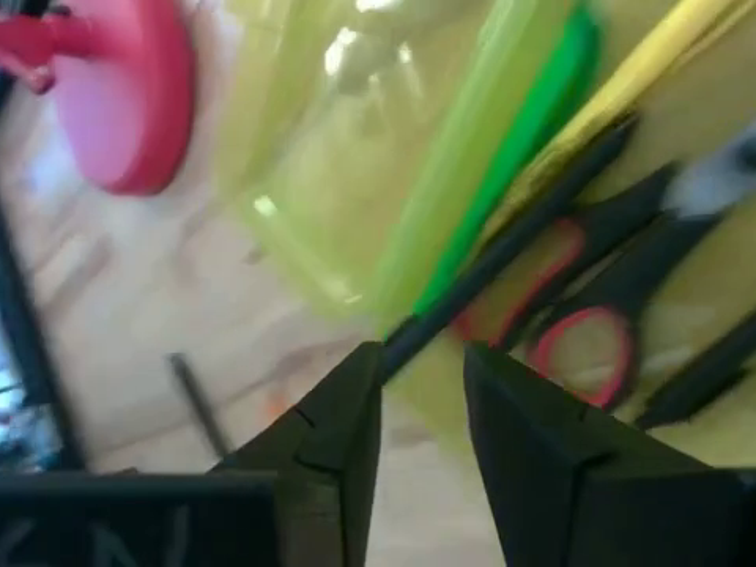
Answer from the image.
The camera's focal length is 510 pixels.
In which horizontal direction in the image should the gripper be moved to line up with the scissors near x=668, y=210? Right.
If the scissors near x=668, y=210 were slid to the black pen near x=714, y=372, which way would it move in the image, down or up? Down.
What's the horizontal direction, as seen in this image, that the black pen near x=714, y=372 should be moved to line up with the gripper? Left.
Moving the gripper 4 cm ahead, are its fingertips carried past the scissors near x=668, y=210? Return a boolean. False
